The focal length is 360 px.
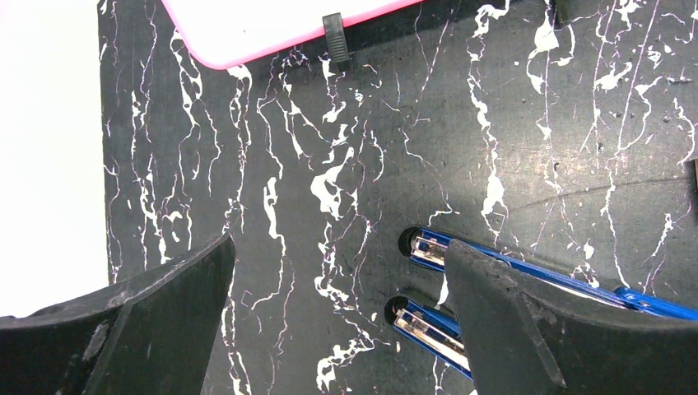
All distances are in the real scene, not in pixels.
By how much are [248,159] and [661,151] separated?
29.6 centimetres

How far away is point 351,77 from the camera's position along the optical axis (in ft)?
0.926

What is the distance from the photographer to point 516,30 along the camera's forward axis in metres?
0.242

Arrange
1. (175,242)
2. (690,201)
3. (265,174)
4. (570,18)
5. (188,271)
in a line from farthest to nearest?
(175,242) > (265,174) > (570,18) > (690,201) > (188,271)

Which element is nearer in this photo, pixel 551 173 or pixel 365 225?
pixel 551 173

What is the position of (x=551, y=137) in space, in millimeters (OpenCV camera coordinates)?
(139, -43, 235)

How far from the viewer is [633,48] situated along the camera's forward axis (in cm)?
21.9

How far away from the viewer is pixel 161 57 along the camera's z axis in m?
0.349

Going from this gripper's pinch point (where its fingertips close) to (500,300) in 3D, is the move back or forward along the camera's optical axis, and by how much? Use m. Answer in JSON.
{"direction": "back", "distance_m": 0.053}

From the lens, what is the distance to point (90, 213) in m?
0.384

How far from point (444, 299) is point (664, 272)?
5.26 inches

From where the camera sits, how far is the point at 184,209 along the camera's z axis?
0.341 m

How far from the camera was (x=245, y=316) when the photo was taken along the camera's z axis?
31.8 centimetres

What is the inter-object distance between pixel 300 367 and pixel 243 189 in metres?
0.161

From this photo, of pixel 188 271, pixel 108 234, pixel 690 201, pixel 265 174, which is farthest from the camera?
pixel 108 234

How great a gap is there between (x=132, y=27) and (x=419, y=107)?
0.310 m

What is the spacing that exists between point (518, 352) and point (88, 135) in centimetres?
45.0

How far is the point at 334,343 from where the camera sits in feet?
0.949

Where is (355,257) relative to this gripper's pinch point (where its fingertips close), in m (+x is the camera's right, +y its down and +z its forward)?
(0.013, 0.027, 0.133)

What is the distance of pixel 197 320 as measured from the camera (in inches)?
4.46

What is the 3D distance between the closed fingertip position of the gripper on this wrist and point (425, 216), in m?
0.131

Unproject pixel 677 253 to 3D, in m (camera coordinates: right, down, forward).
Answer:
(0.203, 0.032, 0.213)

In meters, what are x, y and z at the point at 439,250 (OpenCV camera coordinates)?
(0.063, 0.032, 0.232)

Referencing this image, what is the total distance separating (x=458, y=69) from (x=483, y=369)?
211 millimetres

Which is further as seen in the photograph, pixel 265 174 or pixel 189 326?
pixel 265 174

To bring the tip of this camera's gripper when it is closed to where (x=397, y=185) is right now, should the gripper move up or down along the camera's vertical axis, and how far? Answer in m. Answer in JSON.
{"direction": "up", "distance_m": 0.029}
